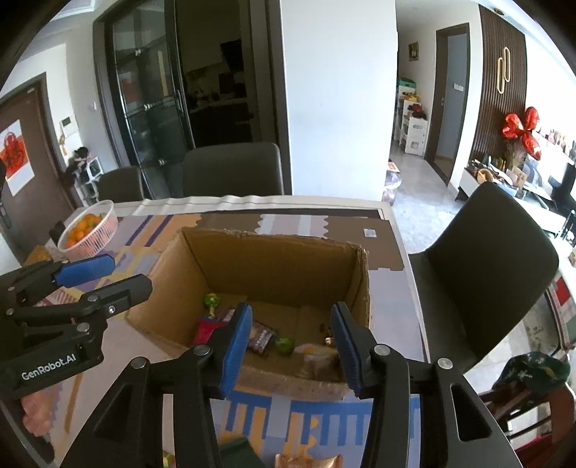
distance from camera to pixel (241, 352)?
A. 17 cm
B. 9 cm

B

I need to know: is pixel (350, 157) nearer the camera than the green candy at pixel (284, 345) is?
A. Yes
B. No

B

i need the depth for pixel (260, 395)
A. 25 cm
B. 15 cm
C. 9 cm

A

From the camera's point of view, is pixel (278, 250) more than 10 cm away?
A. No
B. Yes

B

What depth would a depth sensor at the camera report for pixel (246, 82)?
A. 118 cm
B. 210 cm

A

